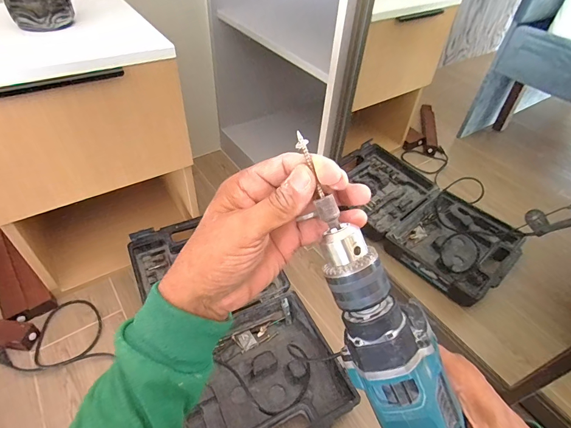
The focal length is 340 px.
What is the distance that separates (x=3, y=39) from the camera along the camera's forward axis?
0.621 m

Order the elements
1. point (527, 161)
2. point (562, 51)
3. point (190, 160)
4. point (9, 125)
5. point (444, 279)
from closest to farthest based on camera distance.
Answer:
point (9, 125)
point (190, 160)
point (444, 279)
point (562, 51)
point (527, 161)

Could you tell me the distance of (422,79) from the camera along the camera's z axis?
1.197 meters

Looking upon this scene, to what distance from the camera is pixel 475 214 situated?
1.090 meters

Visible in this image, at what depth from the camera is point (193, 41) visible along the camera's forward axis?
1.097 m

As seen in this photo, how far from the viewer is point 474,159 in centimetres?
149.6

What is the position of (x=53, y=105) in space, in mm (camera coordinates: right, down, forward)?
(-399, -187, 588)

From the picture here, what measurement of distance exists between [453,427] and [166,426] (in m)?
0.220

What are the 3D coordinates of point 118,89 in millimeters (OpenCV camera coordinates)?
(-307, -229, 629)

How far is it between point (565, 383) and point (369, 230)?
1.875ft

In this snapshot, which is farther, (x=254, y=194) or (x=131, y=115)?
(x=131, y=115)

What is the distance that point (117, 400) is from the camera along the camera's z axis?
0.828 feet

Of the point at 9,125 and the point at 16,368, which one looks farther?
the point at 16,368

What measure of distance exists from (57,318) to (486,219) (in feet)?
4.027

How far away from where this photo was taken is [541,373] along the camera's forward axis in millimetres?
598

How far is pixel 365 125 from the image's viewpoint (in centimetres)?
144.6

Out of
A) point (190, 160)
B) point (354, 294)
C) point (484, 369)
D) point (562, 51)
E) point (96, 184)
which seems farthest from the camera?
point (562, 51)

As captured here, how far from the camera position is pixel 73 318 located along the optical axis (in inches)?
32.79

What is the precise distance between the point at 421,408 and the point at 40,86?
2.279 ft

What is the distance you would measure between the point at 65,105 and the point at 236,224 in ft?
1.790

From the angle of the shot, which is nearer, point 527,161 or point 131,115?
point 131,115

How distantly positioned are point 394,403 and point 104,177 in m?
0.704

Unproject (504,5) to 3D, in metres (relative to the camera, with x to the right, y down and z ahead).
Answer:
(1.312, -1.248, 2.044)
